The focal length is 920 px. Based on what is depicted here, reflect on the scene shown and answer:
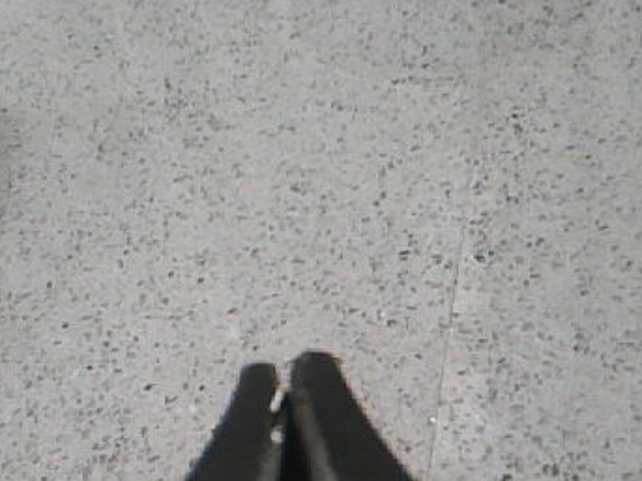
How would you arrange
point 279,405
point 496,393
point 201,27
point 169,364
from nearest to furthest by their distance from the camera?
1. point 279,405
2. point 496,393
3. point 169,364
4. point 201,27

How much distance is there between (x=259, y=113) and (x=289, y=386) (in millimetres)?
225

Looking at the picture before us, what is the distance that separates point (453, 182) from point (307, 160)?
4.9cm

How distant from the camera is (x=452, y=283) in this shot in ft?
0.87

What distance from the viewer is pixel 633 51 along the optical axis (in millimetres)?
313

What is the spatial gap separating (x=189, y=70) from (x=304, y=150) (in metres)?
0.07

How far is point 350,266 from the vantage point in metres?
0.28

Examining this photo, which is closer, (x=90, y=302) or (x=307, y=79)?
(x=90, y=302)

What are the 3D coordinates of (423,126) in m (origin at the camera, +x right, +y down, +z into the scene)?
(0.034, -0.038, 0.306)

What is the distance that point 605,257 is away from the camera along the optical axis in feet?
0.86

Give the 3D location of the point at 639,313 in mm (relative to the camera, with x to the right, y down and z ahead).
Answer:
(84, 19, 251)

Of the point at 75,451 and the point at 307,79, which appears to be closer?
the point at 75,451

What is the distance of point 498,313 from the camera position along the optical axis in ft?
0.84

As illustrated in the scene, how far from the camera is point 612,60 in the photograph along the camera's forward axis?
311 millimetres

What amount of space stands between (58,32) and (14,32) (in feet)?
0.07

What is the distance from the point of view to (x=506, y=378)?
0.802 ft

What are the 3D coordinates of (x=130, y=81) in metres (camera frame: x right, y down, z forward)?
(-0.073, -0.061, 0.346)

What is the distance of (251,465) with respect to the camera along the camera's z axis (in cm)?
8.8

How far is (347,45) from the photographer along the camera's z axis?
0.34 m

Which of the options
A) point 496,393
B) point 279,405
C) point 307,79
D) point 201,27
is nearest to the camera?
point 279,405

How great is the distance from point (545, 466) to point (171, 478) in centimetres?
9.4

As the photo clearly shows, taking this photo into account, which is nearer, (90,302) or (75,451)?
(75,451)

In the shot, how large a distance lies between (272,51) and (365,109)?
0.05 meters
